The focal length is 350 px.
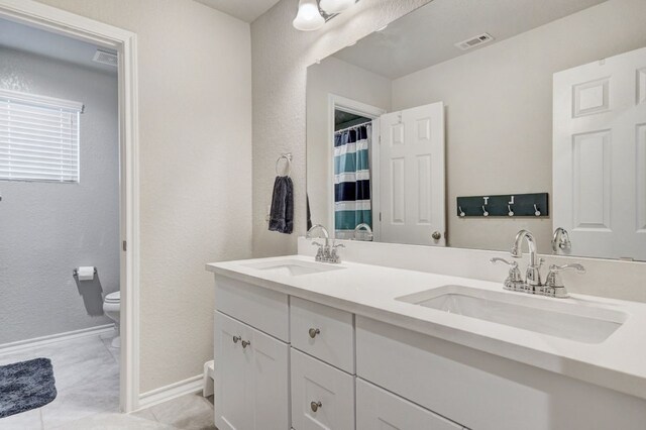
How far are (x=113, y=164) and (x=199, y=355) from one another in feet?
6.94

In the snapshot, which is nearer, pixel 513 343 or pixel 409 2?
pixel 513 343

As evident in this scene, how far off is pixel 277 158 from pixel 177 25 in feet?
3.32

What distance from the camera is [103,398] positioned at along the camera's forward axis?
209cm

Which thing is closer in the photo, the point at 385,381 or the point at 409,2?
the point at 385,381

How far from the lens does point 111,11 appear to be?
1.91 meters

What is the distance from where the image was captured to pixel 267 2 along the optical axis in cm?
225

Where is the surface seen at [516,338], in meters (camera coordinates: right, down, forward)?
(0.38, 0.24, 0.68)

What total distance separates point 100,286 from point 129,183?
1819mm

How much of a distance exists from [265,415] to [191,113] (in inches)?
69.8

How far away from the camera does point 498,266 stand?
125 cm

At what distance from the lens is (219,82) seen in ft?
7.70

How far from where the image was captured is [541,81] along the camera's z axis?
46.4 inches

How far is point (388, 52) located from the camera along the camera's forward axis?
1.67 metres

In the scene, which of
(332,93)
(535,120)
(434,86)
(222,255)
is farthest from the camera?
(222,255)

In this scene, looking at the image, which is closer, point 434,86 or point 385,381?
point 385,381

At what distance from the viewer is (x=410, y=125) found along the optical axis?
1.56 meters

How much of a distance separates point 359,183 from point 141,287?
138 centimetres

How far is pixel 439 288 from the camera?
46.3 inches

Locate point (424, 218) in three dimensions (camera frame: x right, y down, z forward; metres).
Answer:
(0.44, 0.02, 1.51)

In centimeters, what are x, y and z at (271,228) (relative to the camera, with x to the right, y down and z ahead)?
(-33, 9, 220)

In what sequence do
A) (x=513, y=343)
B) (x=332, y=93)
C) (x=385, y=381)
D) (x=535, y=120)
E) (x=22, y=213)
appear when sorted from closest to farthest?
(x=513, y=343)
(x=385, y=381)
(x=535, y=120)
(x=332, y=93)
(x=22, y=213)

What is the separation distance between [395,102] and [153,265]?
163cm
